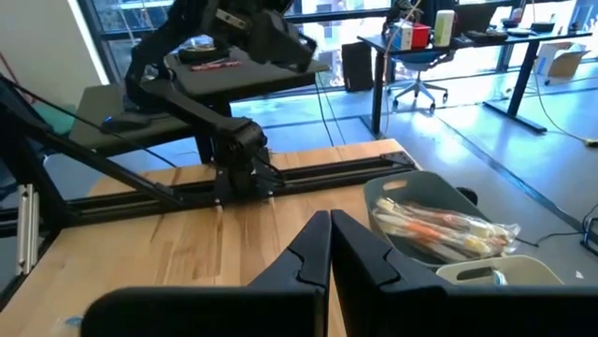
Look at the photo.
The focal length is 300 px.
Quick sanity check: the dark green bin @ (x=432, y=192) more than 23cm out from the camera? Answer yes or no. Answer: Yes.
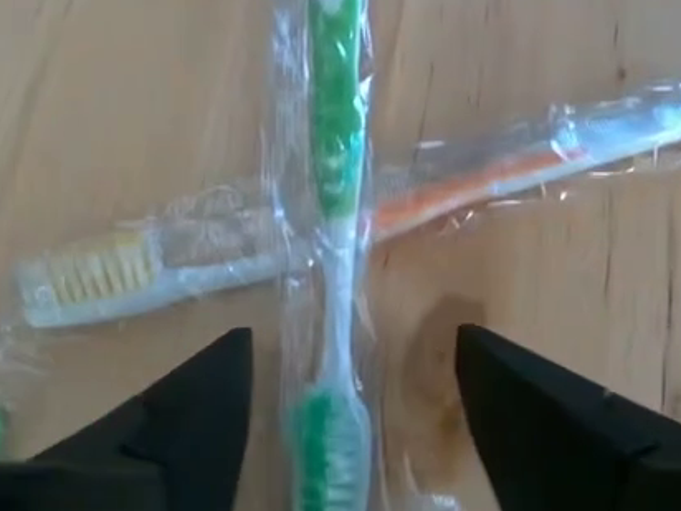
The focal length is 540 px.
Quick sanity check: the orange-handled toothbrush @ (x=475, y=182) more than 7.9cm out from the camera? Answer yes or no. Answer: Yes.
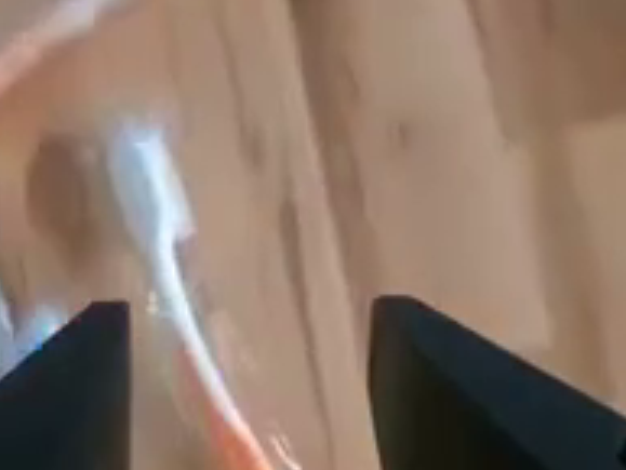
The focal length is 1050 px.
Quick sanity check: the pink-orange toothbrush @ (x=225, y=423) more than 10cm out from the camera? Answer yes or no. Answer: Yes.
